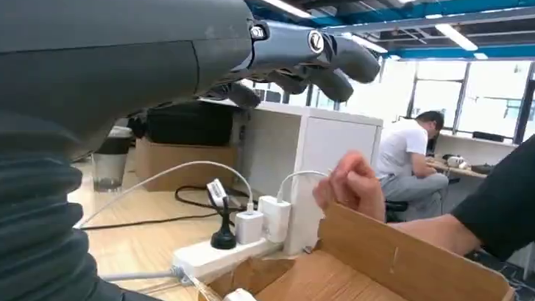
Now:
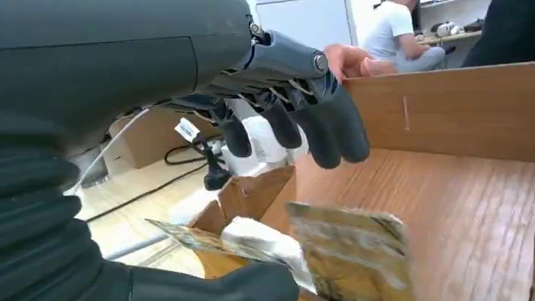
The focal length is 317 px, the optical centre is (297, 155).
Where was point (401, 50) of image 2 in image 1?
[409, 164]
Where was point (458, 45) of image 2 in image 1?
[463, 178]
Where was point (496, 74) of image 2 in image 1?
[462, 264]
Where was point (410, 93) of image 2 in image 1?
[401, 247]
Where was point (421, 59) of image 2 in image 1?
[425, 181]
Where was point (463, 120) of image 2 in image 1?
[432, 284]
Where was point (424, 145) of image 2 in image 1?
[399, 289]
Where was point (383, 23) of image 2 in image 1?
[401, 136]
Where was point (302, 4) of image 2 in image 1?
[339, 127]
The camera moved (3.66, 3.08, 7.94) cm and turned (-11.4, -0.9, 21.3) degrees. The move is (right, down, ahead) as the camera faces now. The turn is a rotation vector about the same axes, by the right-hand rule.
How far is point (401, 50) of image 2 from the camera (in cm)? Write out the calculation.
Match in image 1: (409, 164)
Lens distortion: small
With the camera's turn undone = (409, 164) rotated by (11.4, 0.9, -21.3) degrees = (401, 58)
Parallax in y = 58 - 50 = 8 px, too small to triangulate
Depth ~ 193.3 cm
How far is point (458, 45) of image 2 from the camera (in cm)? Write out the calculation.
Match in image 1: (463, 178)
Lens distortion: small
With the camera's turn undone = (463, 178) rotated by (11.4, 0.9, -21.3) degrees = (459, 51)
Parallax in y = 51 - 45 = 6 px, too small to triangulate
Depth ~ 212.1 cm
